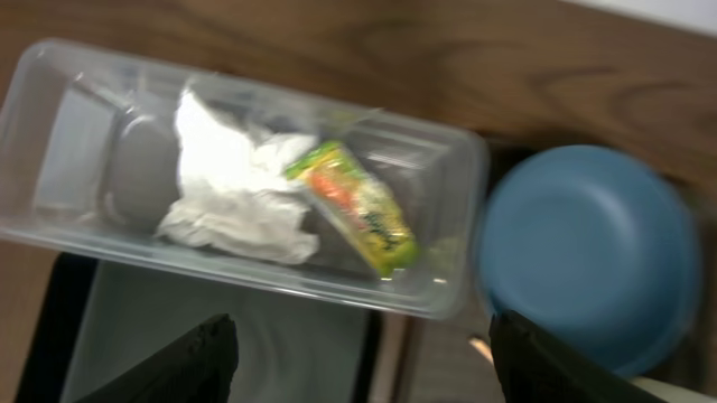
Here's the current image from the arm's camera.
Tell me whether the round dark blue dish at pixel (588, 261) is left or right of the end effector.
For the round dark blue dish, it's right.
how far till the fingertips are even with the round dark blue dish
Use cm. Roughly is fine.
Approx. 23 cm.
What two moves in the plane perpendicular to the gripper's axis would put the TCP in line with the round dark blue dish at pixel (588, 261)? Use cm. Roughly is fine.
Move 23 cm to the right and 14 cm down.
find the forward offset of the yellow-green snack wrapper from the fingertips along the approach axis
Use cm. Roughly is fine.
Around 23 cm to go.
